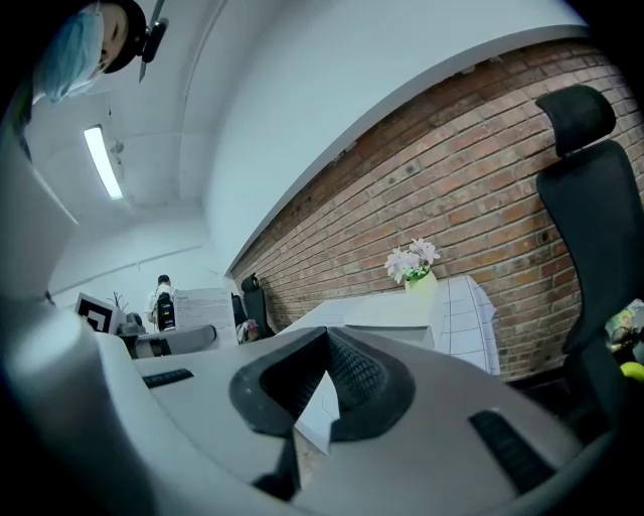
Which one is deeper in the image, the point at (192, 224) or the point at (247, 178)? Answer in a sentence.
I'd go with the point at (192, 224).
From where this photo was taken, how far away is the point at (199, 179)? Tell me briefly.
Approximately 221.6 cm.
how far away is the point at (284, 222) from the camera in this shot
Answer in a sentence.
It's roughly 109.6 cm from the lens.
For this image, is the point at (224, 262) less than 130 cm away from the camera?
no
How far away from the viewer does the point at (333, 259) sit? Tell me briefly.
87.2 cm from the camera.
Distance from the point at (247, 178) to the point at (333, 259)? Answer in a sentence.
I get 93.3 cm.
